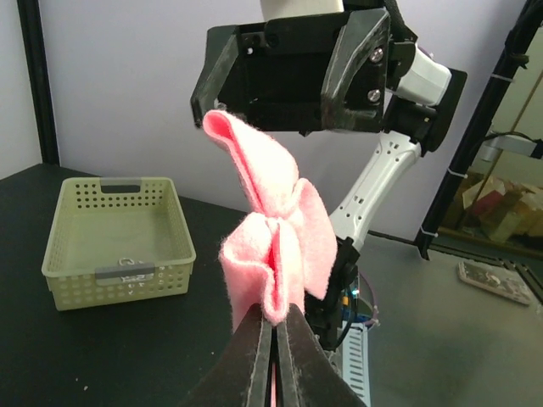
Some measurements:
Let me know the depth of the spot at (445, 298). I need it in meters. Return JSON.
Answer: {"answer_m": 0.69}
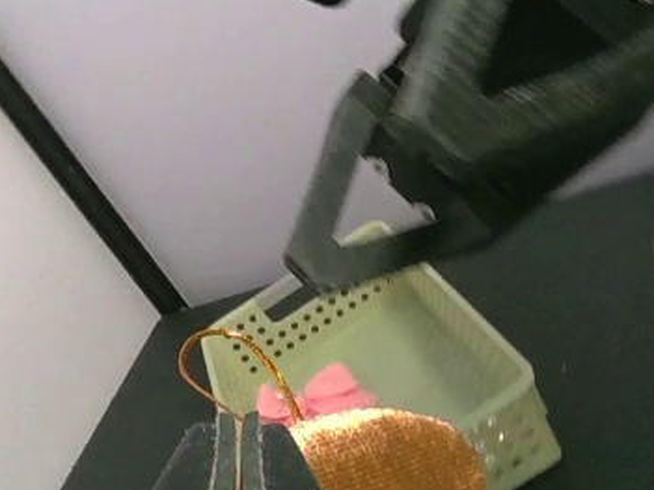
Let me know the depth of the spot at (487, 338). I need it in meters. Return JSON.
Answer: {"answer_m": 0.53}
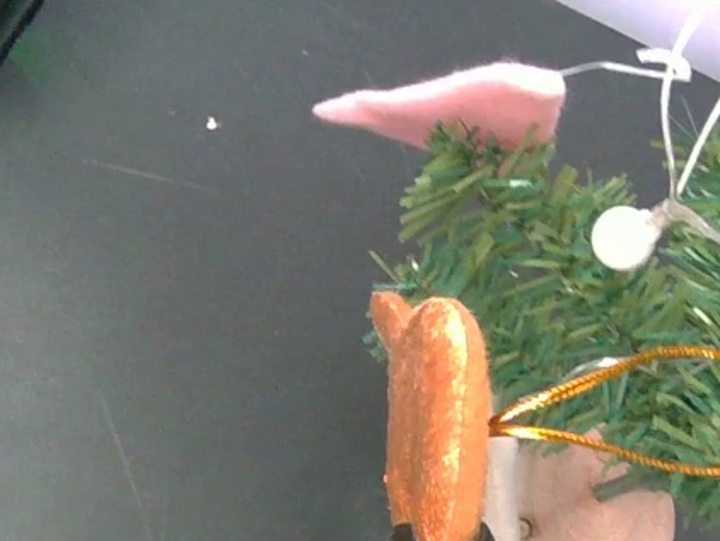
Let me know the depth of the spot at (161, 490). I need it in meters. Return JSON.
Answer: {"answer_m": 0.30}
